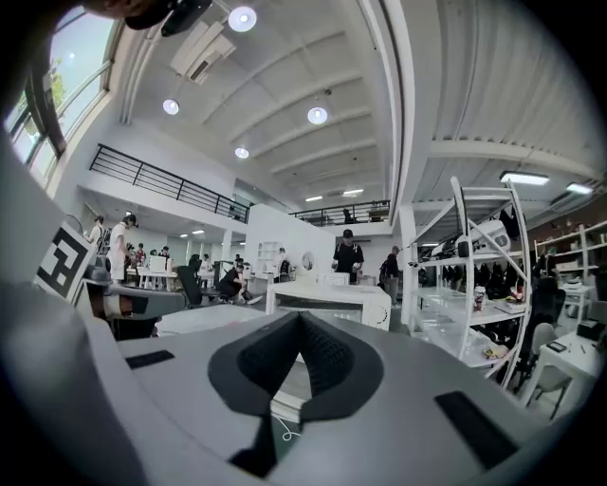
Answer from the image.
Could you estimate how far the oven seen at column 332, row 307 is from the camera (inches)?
18.0 in

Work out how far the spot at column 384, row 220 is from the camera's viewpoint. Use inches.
186.8 in

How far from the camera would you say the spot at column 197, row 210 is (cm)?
430.0 cm

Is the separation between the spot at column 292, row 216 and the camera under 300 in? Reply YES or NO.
YES

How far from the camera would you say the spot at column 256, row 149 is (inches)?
221.6 in

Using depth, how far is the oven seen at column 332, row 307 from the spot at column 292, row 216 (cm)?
451.4 cm

